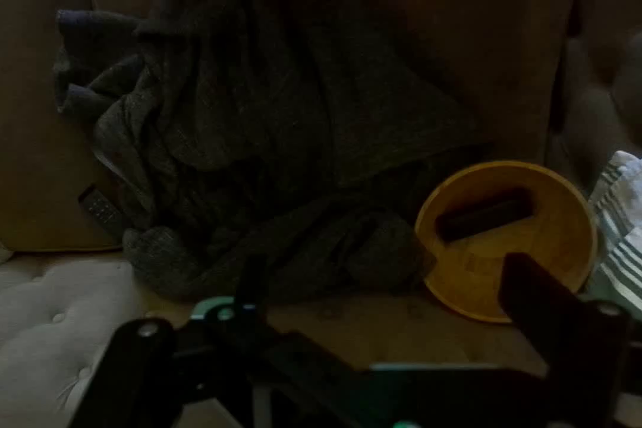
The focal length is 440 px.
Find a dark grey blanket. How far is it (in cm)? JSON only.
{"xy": [280, 143], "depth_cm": 70.4}
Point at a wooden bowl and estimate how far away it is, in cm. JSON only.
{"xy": [554, 235], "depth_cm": 74.4}
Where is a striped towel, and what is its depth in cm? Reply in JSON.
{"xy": [636, 198], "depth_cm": 58.9}
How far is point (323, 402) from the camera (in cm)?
7.9
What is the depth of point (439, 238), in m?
0.824
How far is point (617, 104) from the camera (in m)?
0.657
